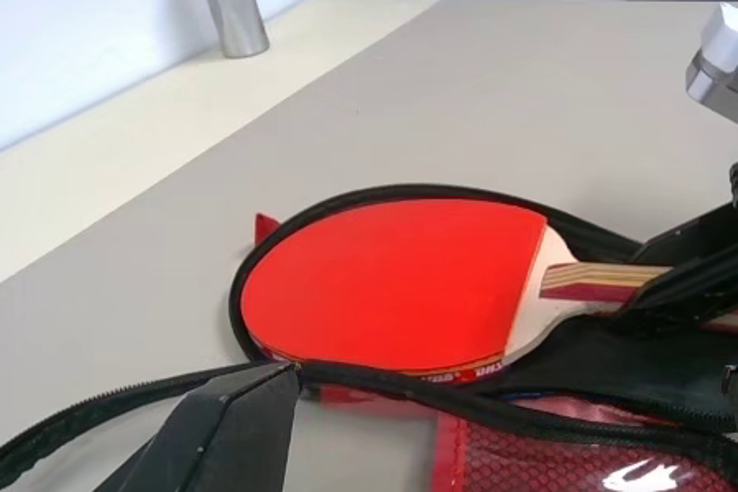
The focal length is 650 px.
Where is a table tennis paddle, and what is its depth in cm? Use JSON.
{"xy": [441, 290], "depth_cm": 30.8}
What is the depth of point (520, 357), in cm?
27.3
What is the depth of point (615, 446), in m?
0.23
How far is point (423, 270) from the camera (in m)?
0.32
